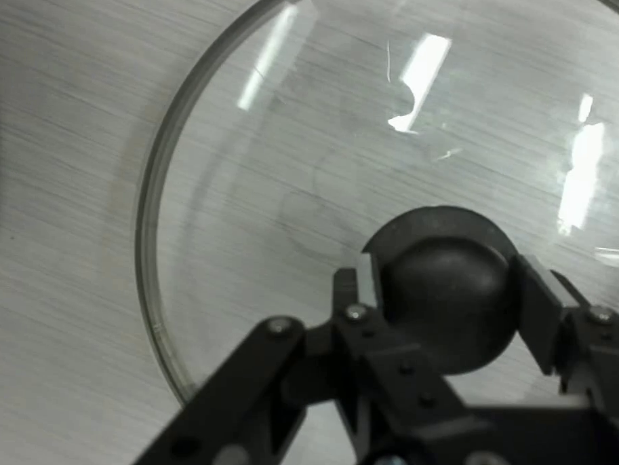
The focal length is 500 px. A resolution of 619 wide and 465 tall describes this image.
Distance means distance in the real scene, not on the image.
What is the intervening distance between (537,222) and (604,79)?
2.69 inches

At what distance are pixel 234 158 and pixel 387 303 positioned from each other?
12.6 centimetres

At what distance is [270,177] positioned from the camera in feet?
0.801

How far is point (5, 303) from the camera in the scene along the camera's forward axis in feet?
0.959

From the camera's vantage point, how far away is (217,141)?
24.5 cm

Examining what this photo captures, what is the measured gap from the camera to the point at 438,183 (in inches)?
9.05

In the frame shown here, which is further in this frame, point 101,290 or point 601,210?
point 101,290

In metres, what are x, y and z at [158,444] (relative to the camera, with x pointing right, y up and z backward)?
(-0.026, -0.036, -0.088)

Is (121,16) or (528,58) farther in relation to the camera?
(121,16)

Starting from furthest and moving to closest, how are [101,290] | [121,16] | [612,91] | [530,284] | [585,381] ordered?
[101,290], [121,16], [612,91], [530,284], [585,381]

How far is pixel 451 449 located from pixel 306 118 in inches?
7.22

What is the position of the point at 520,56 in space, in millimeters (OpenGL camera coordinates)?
(94, 78, -214)

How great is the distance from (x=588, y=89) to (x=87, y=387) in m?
0.302

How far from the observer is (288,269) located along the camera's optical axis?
25.4 cm

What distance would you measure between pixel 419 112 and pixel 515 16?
0.058 m

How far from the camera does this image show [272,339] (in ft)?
0.376

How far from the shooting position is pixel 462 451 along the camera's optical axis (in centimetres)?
7.4

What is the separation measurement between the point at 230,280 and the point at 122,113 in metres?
0.099

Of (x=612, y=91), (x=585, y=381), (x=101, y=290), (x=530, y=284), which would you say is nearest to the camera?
(x=585, y=381)

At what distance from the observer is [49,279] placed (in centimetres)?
28.4

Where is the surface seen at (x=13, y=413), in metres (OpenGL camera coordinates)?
(-0.171, -0.105, -0.306)

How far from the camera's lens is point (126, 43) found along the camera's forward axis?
24.9cm

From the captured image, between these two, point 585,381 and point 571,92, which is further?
point 571,92
